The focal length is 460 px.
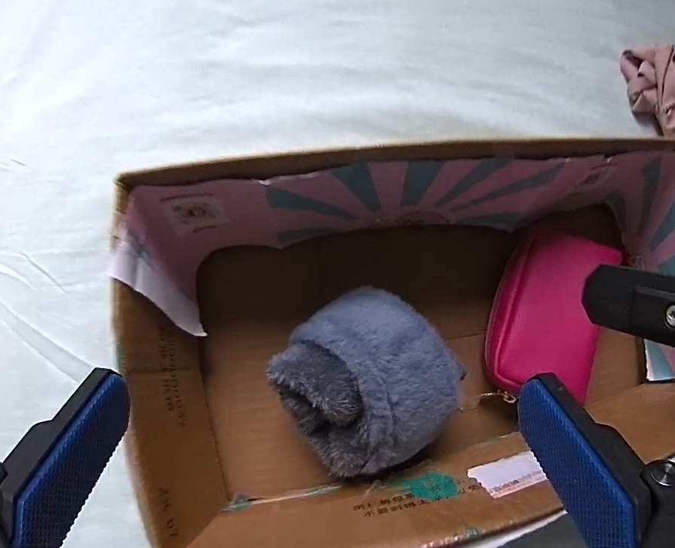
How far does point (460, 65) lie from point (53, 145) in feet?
0.990

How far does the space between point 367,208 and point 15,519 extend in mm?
208

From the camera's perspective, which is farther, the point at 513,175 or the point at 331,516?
the point at 513,175

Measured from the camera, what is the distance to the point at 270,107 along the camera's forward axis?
291 millimetres

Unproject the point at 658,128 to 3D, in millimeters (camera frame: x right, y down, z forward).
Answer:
(274, -119, 310)

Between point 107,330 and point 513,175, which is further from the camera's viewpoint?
point 107,330

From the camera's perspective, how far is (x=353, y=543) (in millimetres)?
163

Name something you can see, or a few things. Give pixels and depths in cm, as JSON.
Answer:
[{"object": "pink pouch", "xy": [542, 309], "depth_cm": 23.7}, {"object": "open cardboard box", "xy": [175, 459], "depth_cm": 18.5}, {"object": "pink cloth", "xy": [660, 83], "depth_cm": 29.5}]

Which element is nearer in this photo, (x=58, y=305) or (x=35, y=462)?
(x=35, y=462)

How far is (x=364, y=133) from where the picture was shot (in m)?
0.291

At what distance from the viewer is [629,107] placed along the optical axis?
1.022ft

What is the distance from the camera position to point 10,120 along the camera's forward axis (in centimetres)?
27.7

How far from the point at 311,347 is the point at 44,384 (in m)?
0.182

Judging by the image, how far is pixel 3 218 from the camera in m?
0.263

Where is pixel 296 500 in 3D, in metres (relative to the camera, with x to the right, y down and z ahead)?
(-0.021, 0.119, 0.222)

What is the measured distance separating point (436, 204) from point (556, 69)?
18.7 centimetres

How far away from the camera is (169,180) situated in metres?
0.185

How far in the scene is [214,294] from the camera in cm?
26.0
